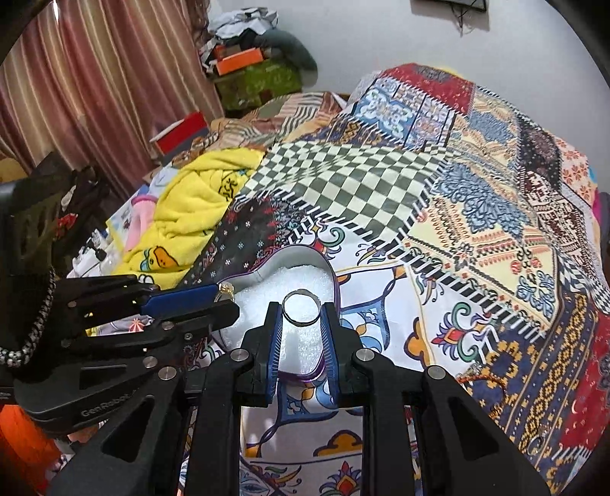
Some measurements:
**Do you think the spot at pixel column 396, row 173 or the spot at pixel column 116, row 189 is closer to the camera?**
the spot at pixel column 396, row 173

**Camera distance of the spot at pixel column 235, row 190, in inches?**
about 16.0 inches

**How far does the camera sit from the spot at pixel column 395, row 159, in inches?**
about 9.0 inches

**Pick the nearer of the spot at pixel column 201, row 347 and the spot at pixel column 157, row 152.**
the spot at pixel column 201, row 347

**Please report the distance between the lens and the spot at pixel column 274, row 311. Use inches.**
about 4.3 inches

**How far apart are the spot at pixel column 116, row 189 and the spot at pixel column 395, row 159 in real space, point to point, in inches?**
about 67.6 inches

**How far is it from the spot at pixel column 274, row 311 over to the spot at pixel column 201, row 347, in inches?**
about 4.6 inches

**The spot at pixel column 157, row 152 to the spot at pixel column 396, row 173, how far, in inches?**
about 45.3 inches

